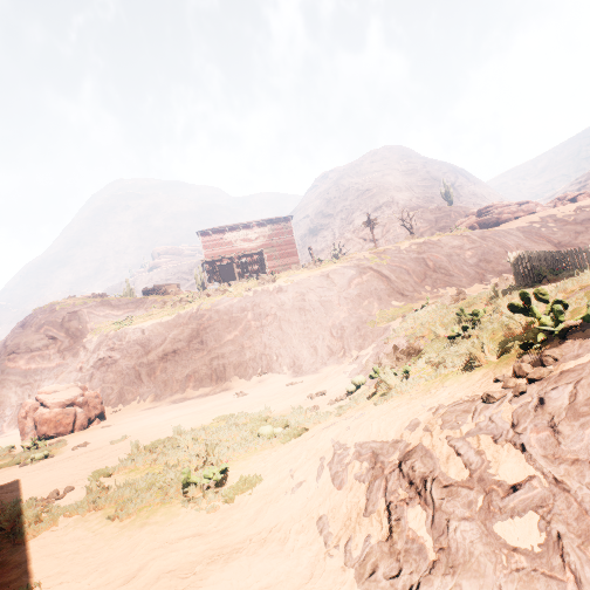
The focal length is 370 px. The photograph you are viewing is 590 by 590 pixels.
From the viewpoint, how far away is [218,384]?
19.3 m

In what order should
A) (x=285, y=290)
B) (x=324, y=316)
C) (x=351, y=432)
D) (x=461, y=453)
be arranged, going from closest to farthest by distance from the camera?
(x=461, y=453), (x=351, y=432), (x=324, y=316), (x=285, y=290)

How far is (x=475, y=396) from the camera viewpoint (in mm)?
4032

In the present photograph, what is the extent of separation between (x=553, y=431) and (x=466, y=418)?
2.95 ft

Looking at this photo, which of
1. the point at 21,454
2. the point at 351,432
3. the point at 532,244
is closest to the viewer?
the point at 351,432

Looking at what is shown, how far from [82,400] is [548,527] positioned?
17.5 metres

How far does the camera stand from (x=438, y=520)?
2955mm

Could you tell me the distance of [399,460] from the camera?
375 cm

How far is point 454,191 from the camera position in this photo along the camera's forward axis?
226 ft

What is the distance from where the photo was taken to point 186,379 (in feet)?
66.2

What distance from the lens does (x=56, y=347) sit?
959 inches

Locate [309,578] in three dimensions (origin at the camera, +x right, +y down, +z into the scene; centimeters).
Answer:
(13, 255, 339)

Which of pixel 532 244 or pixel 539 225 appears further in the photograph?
pixel 539 225

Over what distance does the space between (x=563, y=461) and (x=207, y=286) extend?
35050 mm

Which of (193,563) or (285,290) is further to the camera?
(285,290)

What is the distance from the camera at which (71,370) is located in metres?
22.7

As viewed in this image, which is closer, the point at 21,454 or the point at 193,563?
the point at 193,563

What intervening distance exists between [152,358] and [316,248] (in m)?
48.6

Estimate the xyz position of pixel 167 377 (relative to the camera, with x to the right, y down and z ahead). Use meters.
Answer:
(-6.97, 4.52, 20.57)

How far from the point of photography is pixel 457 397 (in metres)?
4.28

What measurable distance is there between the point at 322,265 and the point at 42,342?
19.7 metres

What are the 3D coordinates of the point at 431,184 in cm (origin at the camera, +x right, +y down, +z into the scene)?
(2527, -2052, 6931)

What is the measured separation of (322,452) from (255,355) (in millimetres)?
15330
